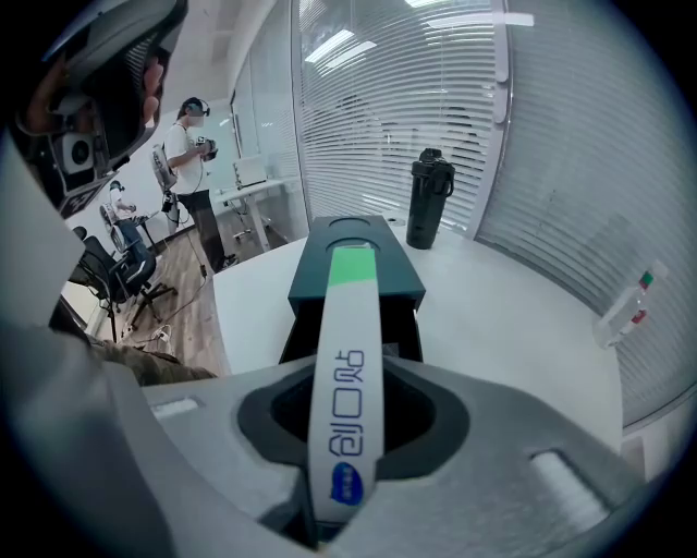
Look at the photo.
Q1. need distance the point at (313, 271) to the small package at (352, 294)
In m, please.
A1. Best guess: 0.117 m.

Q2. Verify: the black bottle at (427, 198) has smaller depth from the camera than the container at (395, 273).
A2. No

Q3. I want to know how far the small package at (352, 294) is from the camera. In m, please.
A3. Around 0.091 m.

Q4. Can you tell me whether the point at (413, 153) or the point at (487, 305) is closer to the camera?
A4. The point at (487, 305).

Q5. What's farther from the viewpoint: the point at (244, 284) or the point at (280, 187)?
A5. The point at (280, 187) is further.

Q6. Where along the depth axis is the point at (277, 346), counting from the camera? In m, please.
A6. 0.190 m from the camera.

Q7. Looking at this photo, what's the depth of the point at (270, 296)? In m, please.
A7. About 0.255 m from the camera.

